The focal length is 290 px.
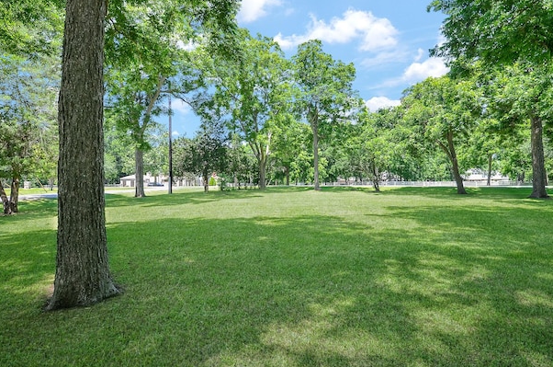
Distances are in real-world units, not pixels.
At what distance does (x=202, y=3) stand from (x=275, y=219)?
22.0ft

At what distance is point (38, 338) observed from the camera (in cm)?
285

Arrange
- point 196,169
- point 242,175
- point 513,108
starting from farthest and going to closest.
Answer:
point 242,175 → point 196,169 → point 513,108

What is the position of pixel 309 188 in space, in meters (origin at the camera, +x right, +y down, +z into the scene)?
(4.57, 0.66, 41.10)

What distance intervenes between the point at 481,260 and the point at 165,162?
75958 mm

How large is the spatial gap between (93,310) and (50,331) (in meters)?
0.48

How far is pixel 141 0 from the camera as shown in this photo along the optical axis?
21.4ft

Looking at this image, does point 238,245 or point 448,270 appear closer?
point 448,270

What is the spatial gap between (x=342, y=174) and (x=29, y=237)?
60.8m

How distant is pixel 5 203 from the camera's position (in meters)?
13.1

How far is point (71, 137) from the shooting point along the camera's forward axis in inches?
138

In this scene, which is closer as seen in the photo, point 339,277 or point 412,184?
point 339,277

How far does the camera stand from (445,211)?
12.0 metres

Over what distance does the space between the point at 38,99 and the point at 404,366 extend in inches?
774

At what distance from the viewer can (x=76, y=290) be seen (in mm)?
3600

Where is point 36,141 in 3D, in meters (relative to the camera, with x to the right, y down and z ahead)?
(-11.21, -1.97, 13.64)

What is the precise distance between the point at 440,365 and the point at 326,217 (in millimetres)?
8225

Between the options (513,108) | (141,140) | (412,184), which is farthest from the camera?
(412,184)

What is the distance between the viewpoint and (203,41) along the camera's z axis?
66.8ft

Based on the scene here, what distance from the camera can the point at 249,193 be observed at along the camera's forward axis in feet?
89.0

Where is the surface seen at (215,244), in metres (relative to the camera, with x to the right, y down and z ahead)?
(-1.38, 1.37, 6.62)

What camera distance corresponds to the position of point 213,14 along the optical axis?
720 centimetres

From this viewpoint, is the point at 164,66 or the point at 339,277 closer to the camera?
the point at 339,277
